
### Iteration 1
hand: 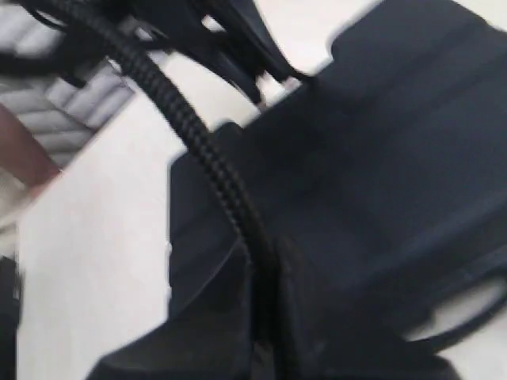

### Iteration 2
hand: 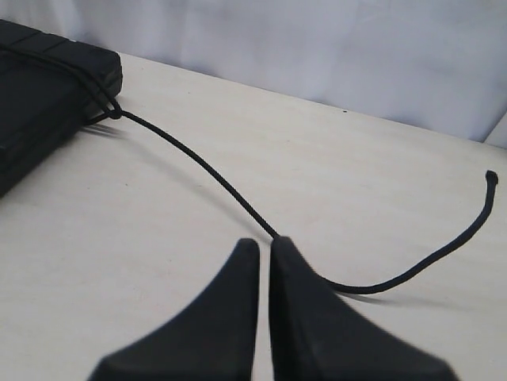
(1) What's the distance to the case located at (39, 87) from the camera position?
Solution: It's about 413 mm away.
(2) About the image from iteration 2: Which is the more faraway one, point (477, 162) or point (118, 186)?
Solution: Point (477, 162) is the farther one.
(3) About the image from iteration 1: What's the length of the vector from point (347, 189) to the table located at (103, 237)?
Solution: About 363 mm apart.
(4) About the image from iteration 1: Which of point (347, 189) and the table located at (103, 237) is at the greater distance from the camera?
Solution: I'd go with the table located at (103, 237).
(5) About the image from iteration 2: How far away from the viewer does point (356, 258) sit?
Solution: Roughly 401 mm.
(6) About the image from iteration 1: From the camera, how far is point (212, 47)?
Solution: It's about 213 mm away.
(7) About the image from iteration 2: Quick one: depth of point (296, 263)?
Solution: Maybe 97 mm.
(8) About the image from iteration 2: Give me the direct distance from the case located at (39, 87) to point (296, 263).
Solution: roughly 409 mm
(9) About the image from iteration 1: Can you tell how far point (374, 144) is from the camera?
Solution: Approximately 236 mm.
